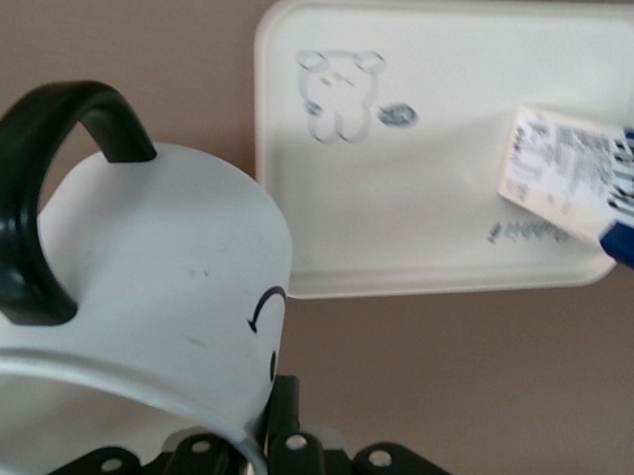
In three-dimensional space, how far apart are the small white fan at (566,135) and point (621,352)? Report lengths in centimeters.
The camera can't see the small white fan from here.
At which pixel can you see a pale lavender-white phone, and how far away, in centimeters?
I can't see the pale lavender-white phone here.
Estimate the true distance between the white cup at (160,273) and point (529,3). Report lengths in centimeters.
Around 34.8 cm, point to point.
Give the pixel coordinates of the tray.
(445,158)
